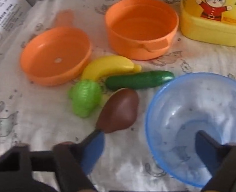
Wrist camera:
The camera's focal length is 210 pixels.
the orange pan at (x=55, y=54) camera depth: 10.6 inches
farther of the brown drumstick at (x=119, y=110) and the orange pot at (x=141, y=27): the orange pot
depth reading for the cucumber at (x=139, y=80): 9.0 inches
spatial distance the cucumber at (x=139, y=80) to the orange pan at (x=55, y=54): 4.7 inches
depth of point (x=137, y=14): 11.1 inches
